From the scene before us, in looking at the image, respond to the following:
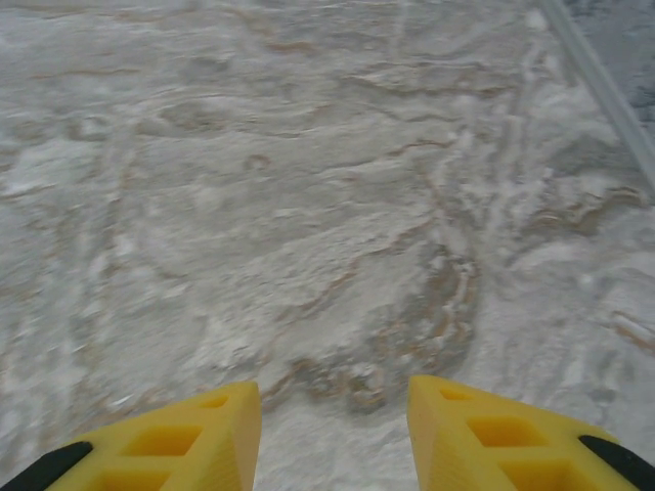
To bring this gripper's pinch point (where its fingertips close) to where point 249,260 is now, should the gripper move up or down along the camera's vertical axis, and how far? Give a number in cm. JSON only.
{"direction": "up", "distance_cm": 2.8}

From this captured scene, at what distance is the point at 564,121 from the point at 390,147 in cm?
12.2

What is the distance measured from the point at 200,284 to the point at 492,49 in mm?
253

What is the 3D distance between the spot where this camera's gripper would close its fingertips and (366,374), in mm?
116

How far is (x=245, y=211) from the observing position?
229 millimetres

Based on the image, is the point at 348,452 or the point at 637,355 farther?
the point at 637,355

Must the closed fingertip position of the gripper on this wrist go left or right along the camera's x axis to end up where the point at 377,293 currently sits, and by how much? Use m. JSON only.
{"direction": "right", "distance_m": 0.025}

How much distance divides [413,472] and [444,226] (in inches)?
5.13

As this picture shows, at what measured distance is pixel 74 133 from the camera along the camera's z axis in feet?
0.78

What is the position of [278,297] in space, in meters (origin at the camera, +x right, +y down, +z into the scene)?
(-0.027, 0.027, 0.214)

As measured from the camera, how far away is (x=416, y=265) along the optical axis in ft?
0.74

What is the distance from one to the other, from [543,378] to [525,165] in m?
0.13

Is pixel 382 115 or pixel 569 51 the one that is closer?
pixel 382 115

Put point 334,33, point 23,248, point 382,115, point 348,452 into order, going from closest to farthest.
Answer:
point 348,452 < point 23,248 < point 382,115 < point 334,33

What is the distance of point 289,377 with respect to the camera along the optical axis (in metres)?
0.20

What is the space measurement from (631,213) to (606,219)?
0.02m

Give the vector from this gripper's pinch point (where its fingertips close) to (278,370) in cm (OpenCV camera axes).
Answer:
(-2.6, 2.8, 10.9)

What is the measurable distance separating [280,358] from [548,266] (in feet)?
0.52

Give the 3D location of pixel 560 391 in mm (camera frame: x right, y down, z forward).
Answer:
(121, 76, 207)

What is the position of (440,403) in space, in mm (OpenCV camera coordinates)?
(21, 30, 75)

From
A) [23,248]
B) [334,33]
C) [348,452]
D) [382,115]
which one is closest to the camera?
[348,452]

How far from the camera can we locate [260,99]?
0.25 metres

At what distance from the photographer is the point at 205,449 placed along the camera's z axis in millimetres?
62

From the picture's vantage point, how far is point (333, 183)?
0.781 ft

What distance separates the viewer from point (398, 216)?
0.23 metres

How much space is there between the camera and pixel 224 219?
0.23 metres

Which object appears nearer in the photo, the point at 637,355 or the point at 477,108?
the point at 637,355
